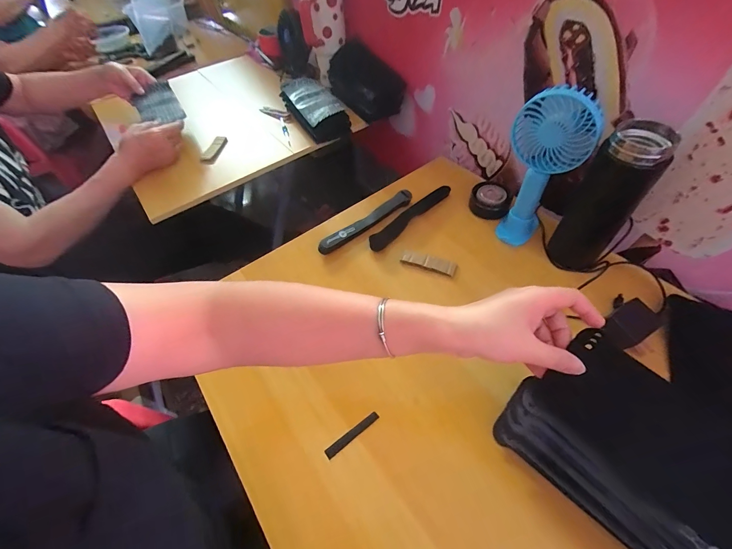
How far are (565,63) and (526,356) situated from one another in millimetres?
473

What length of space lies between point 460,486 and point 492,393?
12.0 cm

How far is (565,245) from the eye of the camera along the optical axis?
496mm

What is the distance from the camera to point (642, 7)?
1.283 ft

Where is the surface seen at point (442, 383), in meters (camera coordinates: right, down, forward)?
(0.107, 0.153, 0.450)

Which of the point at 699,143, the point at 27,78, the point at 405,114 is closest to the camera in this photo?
the point at 699,143

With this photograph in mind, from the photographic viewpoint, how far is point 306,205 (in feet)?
3.362

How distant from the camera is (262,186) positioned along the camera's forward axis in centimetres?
95.4

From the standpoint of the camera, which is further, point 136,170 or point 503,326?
point 136,170

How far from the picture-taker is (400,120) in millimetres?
852

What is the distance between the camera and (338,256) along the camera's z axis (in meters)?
0.569

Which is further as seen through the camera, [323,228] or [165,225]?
[165,225]

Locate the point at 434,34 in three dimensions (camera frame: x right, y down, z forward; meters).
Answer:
(0.142, -0.497, 0.666)

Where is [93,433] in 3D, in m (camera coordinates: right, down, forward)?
(-0.167, 0.098, 0.197)

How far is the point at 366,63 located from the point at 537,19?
14.47 inches

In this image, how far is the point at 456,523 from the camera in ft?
1.211

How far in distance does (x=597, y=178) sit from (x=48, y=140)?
2925 millimetres

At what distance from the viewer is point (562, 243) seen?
49.7cm

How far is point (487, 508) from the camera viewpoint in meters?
0.371

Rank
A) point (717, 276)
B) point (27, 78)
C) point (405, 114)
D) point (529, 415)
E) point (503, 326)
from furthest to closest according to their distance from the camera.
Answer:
point (27, 78) > point (405, 114) > point (717, 276) > point (529, 415) > point (503, 326)

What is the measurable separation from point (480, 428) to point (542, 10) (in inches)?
24.07

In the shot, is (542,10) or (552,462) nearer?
(552,462)

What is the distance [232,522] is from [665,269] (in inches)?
28.01
